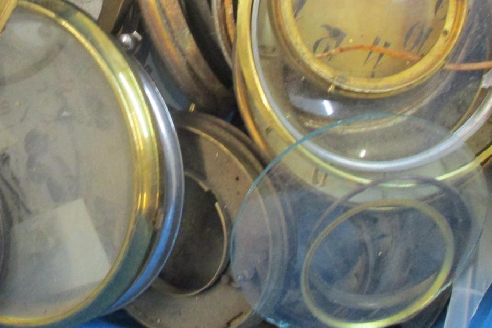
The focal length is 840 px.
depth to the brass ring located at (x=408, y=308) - 51cm
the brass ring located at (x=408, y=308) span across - 10cm
